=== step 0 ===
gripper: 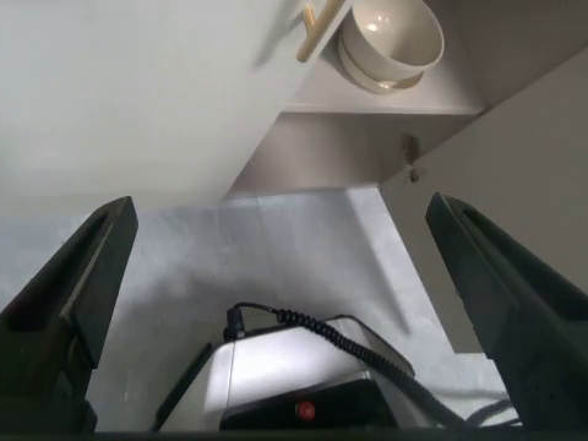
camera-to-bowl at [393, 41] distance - 62 cm
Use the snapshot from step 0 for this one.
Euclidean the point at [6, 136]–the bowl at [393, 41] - 54 cm
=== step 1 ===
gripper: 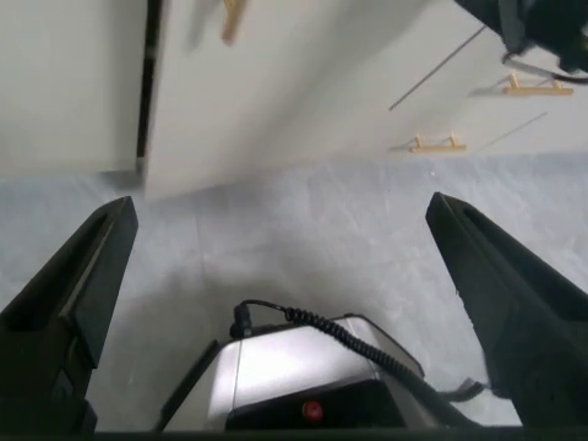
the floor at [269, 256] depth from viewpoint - 87 cm
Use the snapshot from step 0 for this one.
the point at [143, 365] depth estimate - 73 cm
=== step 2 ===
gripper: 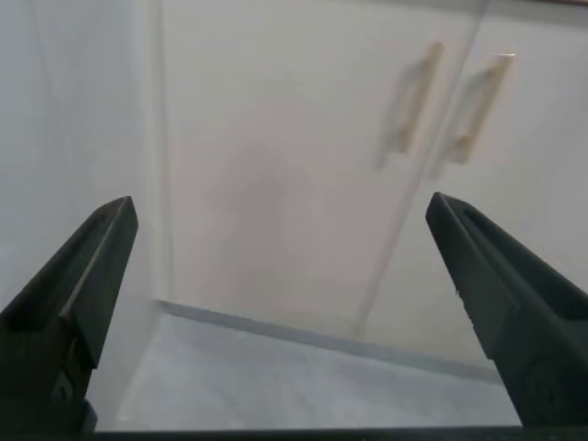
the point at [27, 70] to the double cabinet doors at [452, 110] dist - 50 cm
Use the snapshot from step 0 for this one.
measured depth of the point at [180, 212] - 82 cm
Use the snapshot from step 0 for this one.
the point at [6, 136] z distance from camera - 36 cm
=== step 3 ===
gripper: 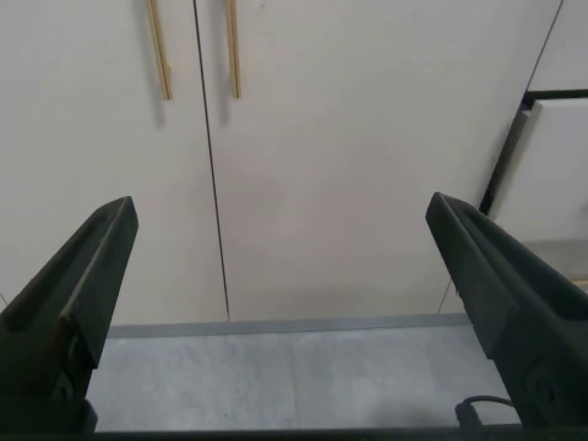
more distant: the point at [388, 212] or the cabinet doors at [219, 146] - The point at [388, 212]
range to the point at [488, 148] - 57 cm
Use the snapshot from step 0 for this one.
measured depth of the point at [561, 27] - 58 cm
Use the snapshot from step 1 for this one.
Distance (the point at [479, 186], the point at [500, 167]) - 11 cm
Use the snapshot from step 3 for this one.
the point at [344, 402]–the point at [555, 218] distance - 48 cm
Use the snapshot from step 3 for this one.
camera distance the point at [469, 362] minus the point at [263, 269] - 16 cm
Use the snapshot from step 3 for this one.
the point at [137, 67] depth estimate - 43 cm
